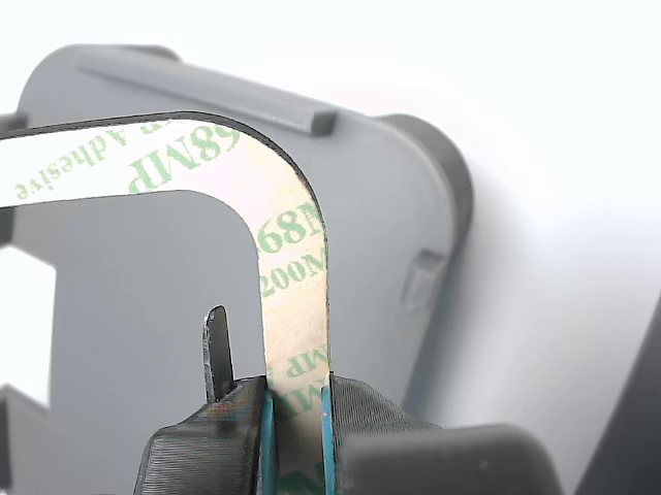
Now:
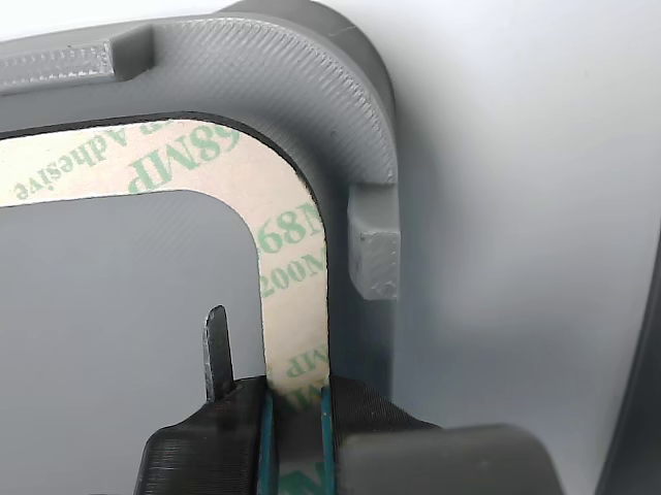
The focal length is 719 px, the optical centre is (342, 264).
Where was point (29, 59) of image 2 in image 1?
[262, 102]
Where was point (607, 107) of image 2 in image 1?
[614, 263]
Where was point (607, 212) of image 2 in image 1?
[593, 338]
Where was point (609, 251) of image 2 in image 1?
[587, 367]
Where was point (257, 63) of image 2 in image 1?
[390, 156]
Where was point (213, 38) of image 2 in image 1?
[370, 133]
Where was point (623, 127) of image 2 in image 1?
[621, 280]
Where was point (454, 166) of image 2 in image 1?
[497, 272]
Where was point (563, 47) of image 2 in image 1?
[595, 212]
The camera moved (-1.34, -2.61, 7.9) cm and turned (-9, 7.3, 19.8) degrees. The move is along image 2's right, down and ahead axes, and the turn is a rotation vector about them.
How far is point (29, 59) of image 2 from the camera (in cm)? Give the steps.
Match in image 1: (262, 102)
Lens distortion: too large to triangulate
Estimated depth ≈ 10.0 cm
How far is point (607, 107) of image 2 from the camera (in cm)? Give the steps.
Match in image 1: (614, 263)
Lens distortion: too large to triangulate
Estimated depth ≈ 17.2 cm
